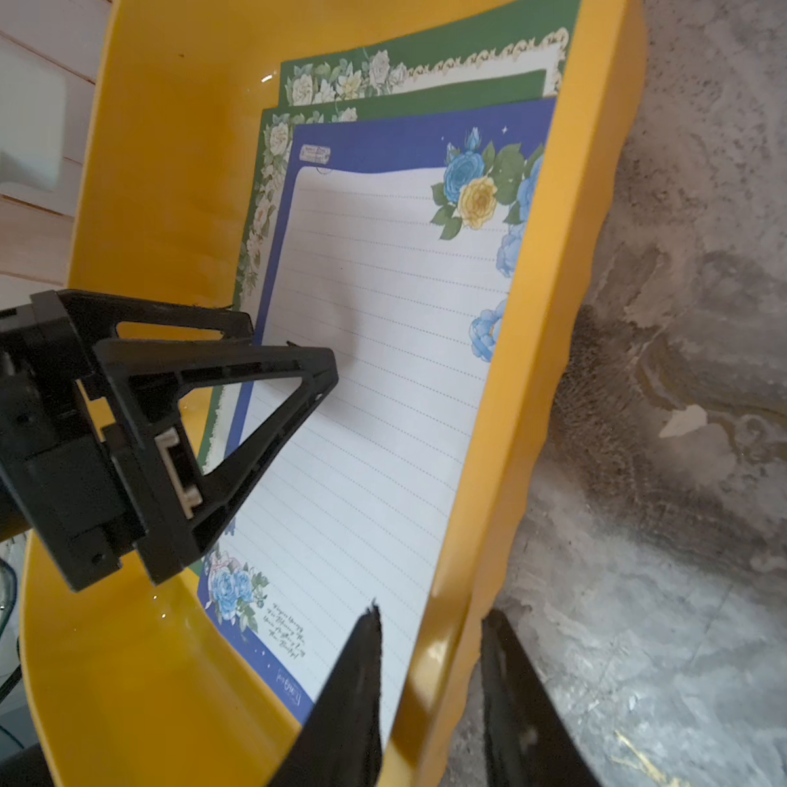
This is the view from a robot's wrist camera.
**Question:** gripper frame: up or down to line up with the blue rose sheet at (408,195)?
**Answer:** up

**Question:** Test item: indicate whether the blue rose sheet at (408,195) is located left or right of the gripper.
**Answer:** left

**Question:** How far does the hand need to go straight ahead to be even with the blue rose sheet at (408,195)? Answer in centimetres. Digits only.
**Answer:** 12.9

